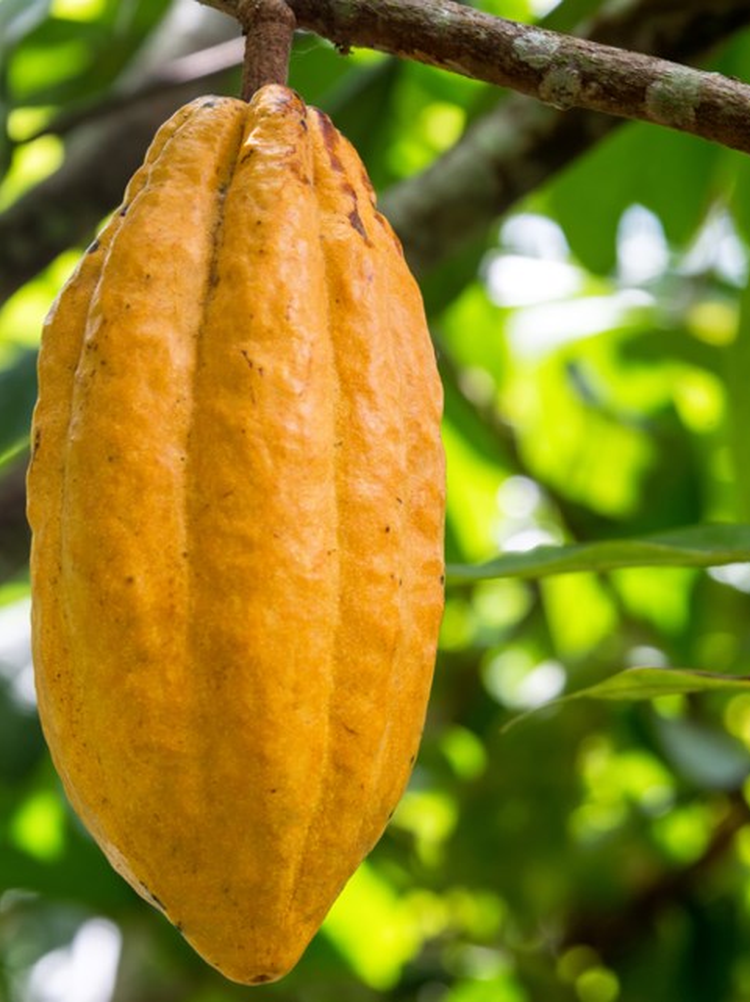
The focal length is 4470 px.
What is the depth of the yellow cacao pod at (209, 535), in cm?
85.4
